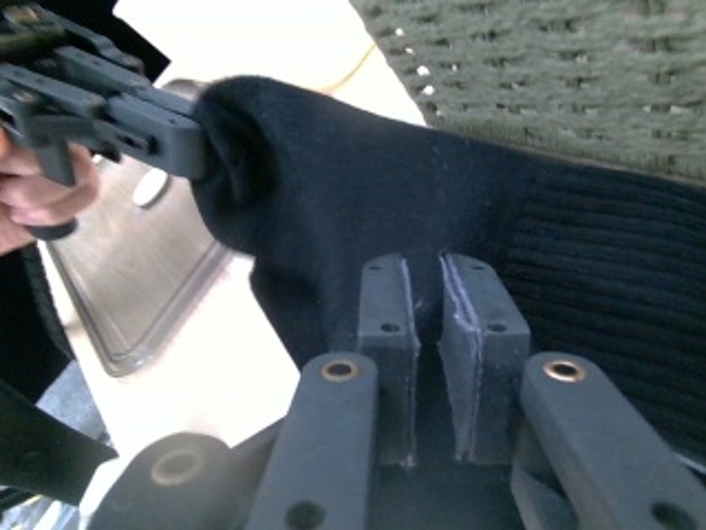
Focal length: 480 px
What is the depth value of the point at (526,124)? Report lengths in mm.
186
Let me know the depth of the point at (62,171). Report lengths in mm.
204
Which one's further back, the point at (296,217) or the point at (424,102)?
point at (424,102)
If I'm looking through this camera, how far away is the point at (380,330)? Report lengths in mm.
75
Looking at this photo, would you say the point at (135,91) is nearer to the camera than the point at (76,480)?
yep
